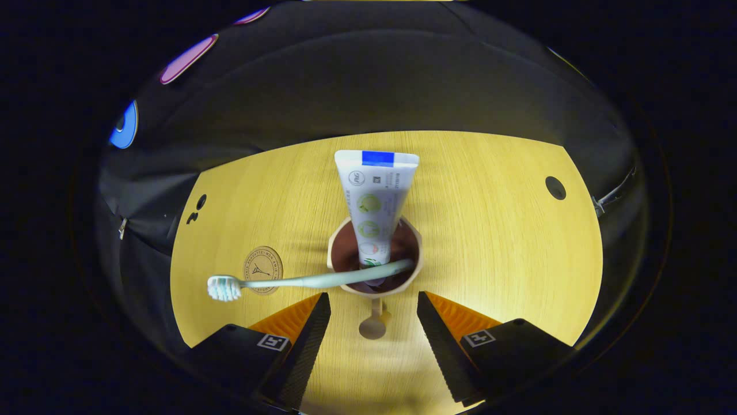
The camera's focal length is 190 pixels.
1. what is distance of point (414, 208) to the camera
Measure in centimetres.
24.5 cm
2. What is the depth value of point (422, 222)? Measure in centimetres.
23.4 cm
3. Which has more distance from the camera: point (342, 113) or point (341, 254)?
point (342, 113)
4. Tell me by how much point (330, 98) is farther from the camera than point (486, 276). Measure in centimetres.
3.8 cm
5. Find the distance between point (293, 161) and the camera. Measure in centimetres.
33.9 cm
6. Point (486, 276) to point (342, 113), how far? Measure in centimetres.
34.4 cm
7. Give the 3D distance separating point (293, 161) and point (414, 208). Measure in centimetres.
26.0 cm
